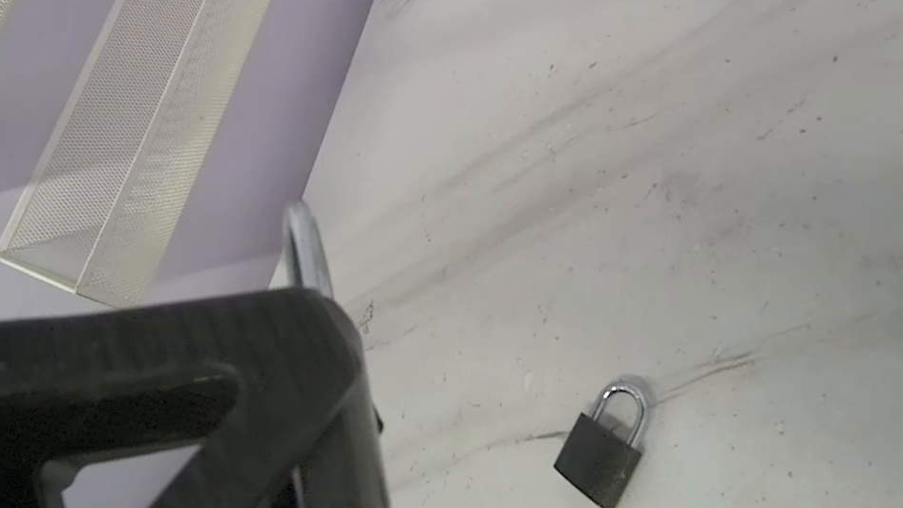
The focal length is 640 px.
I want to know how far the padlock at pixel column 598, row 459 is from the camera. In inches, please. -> 11.3in
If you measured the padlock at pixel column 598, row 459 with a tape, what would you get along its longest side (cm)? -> 5.4cm
